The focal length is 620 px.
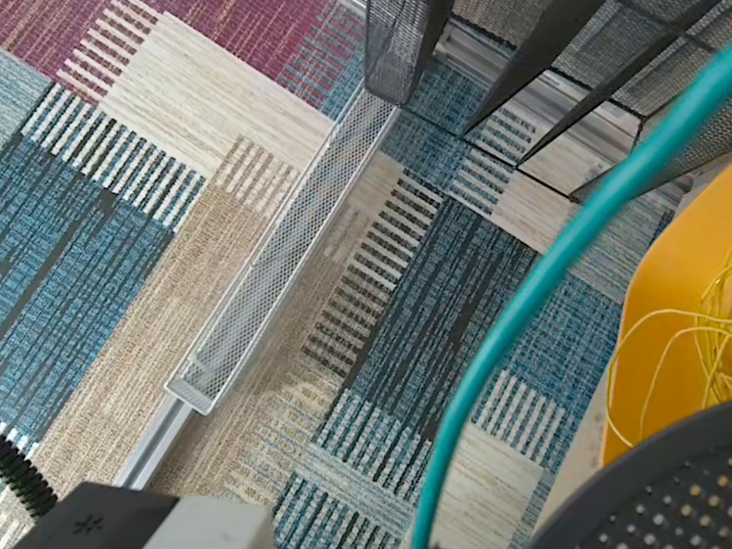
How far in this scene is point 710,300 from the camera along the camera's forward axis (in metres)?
0.508

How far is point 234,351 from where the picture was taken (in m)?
0.699

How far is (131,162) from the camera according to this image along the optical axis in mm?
766

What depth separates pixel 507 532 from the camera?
73.2cm

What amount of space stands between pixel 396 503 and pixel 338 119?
436 mm

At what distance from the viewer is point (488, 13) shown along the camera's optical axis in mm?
698

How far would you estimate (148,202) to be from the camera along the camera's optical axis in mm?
762

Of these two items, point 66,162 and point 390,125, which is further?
point 66,162

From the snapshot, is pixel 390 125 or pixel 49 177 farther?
pixel 49 177

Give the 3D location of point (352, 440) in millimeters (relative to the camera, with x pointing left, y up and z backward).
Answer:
(12, -178, -740)

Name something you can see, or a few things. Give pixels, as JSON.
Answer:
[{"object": "thin teal-green cable", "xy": [549, 265]}]

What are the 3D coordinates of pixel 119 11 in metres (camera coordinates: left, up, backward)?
(0.301, 0.306, -0.786)

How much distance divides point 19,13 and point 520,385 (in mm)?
736

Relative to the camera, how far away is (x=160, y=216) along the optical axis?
76.0 centimetres

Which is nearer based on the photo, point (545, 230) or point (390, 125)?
point (390, 125)

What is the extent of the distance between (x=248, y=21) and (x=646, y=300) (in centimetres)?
57.2

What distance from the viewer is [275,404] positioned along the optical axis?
29.19 inches

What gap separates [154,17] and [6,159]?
234 mm
